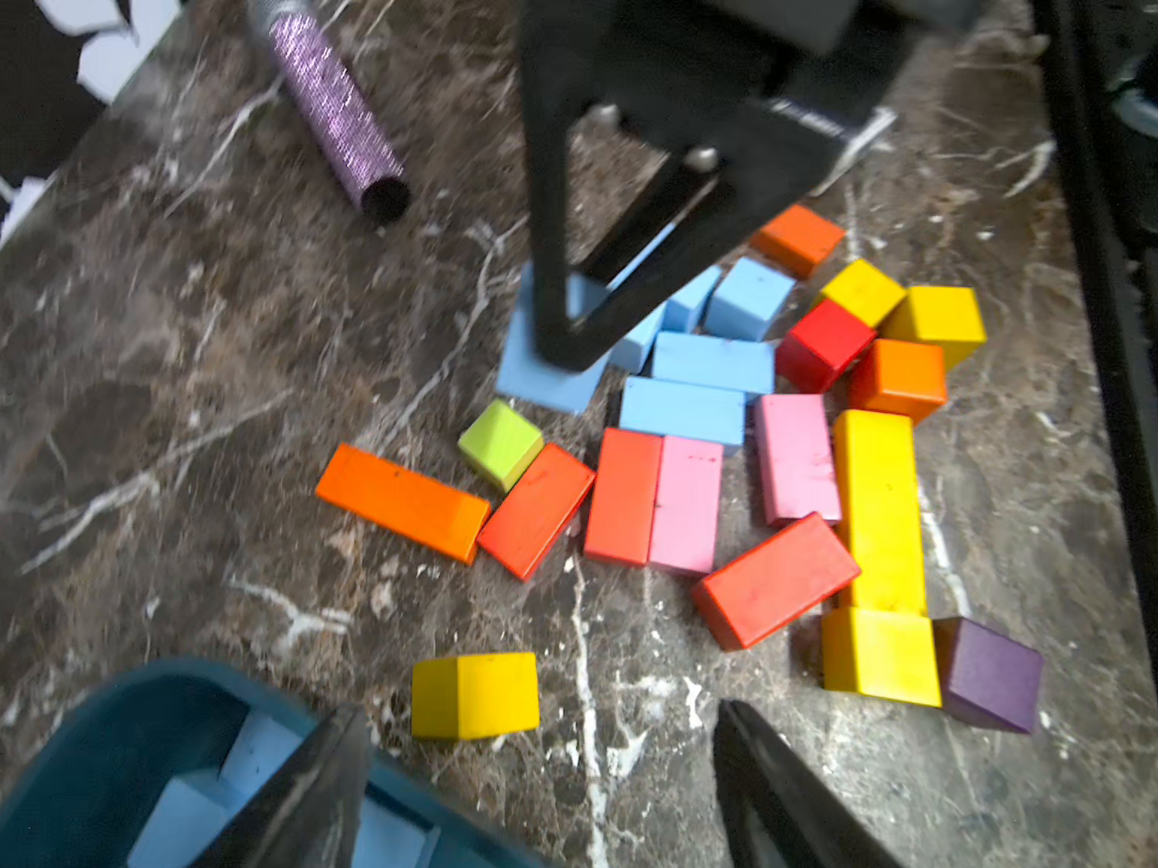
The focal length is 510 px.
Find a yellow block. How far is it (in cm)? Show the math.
Location: (472, 696)
Edge pixels: (412, 701), (538, 693)
Size in pixels = √((538 - 412)² + (701 - 693)²) = 126 px
True size ≈ 5.6 cm
Depth = focal length × true size / size in pixels = 510 × 5.6 / 126 = 22.7 cm
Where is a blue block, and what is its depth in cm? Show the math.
Location: (662, 408)
Edge pixels: (621, 407), (743, 424)
Size in pixels = √((743 - 621)² + (424 - 407)²) = 123 px
True size ≈ 6.1 cm
Depth = focal length × true size / size in pixels = 510 × 6.1 / 123 = 25.3 cm
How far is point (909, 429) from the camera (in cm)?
24.2
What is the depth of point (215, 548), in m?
0.27
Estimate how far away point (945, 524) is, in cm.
23.9
